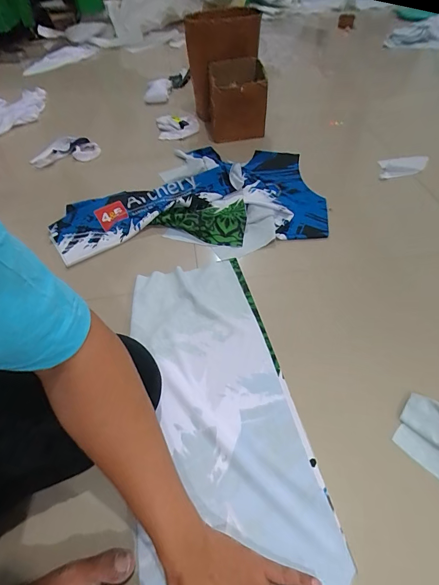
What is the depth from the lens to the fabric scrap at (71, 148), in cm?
105.7
